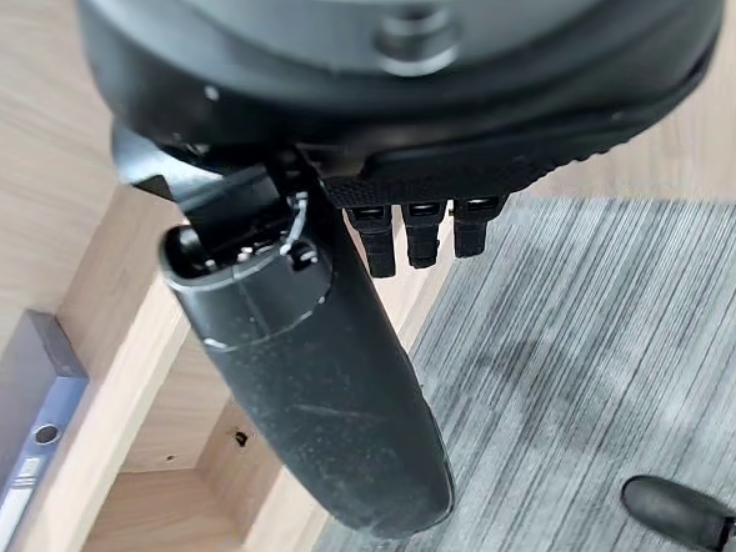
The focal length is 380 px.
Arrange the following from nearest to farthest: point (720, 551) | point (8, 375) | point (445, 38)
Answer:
point (445, 38), point (720, 551), point (8, 375)

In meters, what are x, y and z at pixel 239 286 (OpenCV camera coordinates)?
(-0.021, 0.002, 0.062)

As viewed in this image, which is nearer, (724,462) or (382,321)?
(382,321)

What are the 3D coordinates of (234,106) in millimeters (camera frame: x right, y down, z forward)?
(-18, -22, 51)

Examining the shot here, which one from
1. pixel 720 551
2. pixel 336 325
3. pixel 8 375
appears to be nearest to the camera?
pixel 336 325

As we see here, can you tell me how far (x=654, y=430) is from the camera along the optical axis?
1.638 feet

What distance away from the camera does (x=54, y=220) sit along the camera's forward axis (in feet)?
1.783

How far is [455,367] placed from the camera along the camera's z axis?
683mm

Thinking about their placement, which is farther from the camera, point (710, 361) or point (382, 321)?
point (710, 361)

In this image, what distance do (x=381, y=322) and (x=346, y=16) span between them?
0.055 metres

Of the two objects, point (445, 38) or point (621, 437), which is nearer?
point (445, 38)

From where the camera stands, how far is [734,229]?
53.2 centimetres

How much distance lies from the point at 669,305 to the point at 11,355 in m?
0.940

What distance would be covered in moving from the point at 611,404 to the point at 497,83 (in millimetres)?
629

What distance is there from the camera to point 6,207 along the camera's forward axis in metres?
0.504

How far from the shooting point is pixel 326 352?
0.232ft

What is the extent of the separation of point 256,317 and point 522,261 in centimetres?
68.9

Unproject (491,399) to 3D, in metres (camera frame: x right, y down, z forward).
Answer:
(0.212, 0.210, 0.629)

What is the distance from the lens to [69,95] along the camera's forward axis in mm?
512

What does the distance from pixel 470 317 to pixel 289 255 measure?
0.675m

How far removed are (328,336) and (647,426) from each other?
61.8cm

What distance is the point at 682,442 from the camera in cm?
47.8

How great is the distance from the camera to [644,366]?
0.532 meters
